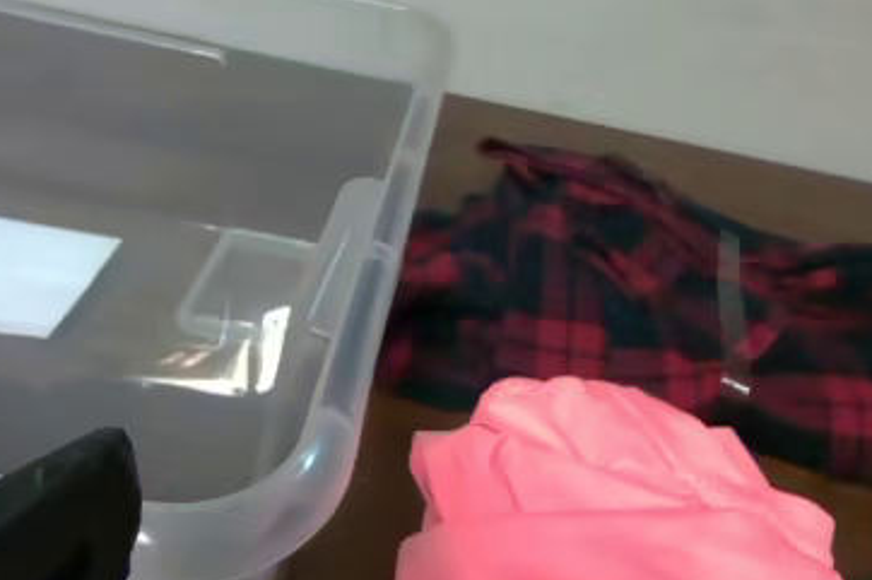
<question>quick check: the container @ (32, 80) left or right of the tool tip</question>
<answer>Going by the photo, left.</answer>
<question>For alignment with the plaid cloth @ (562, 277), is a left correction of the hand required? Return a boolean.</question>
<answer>False</answer>
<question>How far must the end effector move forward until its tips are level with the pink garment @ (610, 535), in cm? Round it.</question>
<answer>11 cm ahead.</answer>
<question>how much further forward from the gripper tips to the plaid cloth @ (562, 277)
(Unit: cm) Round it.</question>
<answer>The plaid cloth @ (562, 277): 25 cm.</answer>
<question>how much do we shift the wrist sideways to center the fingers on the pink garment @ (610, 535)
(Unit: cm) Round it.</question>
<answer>For the pink garment @ (610, 535): 3 cm right.</answer>
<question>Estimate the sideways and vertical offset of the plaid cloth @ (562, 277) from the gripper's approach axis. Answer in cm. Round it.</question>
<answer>Move the gripper 2 cm right and 11 cm down.</answer>
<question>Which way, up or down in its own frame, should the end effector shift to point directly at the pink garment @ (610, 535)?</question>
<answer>You'd move down.</answer>
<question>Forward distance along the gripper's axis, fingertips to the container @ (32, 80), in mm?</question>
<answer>About 275 mm along the axis.</answer>
